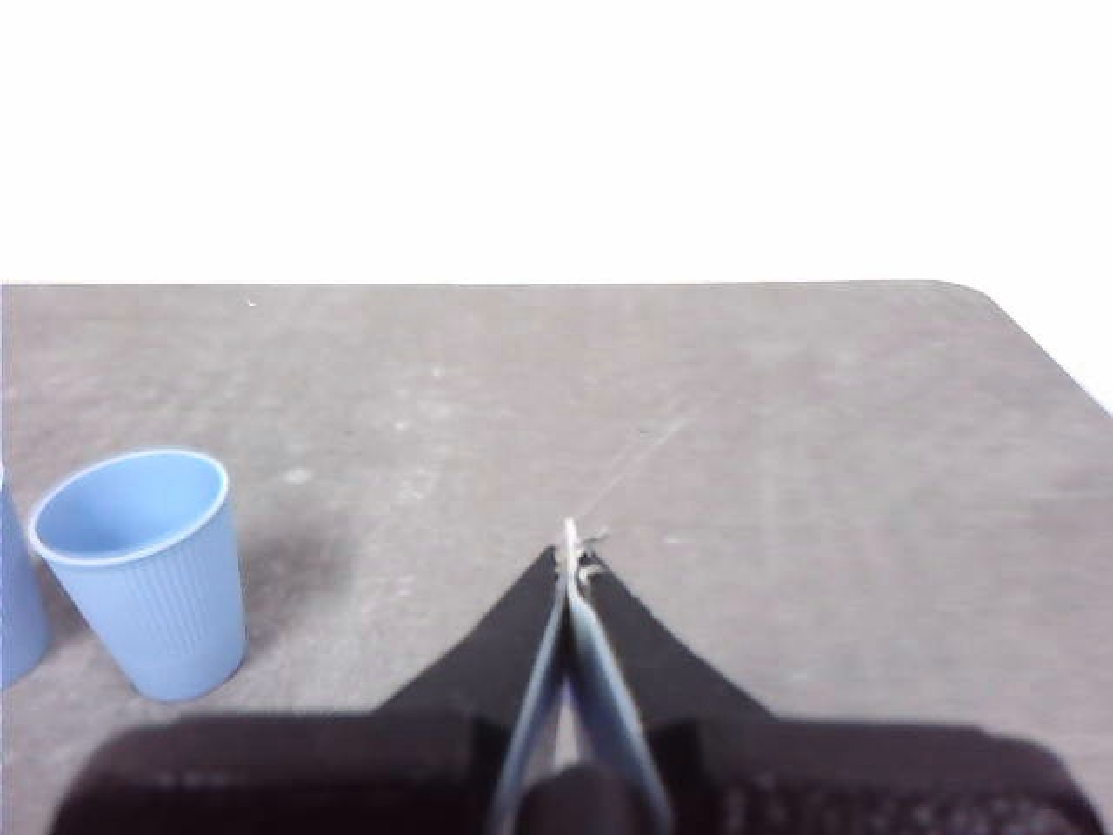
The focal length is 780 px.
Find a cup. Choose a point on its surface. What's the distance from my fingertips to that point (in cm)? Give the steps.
Where the fingertips would meet: at (569, 566), depth ≈ 13.4 cm
Cup: at (133, 534), depth ≈ 37.3 cm
Forward = object depth - fingertip depth = 37.3 - 13.4 = 23.9 cm
Right of the fingertips ≈ -20.7 cm
Down from the fingertips ≈ 3.1 cm
Total distance = sqrt(forward^2 + right^2 + down^2) = sqrt(23.9^2 + (-20.7)^2 + 3.1^2) = 31.8 cm
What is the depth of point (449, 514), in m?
0.509
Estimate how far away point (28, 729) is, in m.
0.374
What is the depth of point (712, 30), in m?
0.681
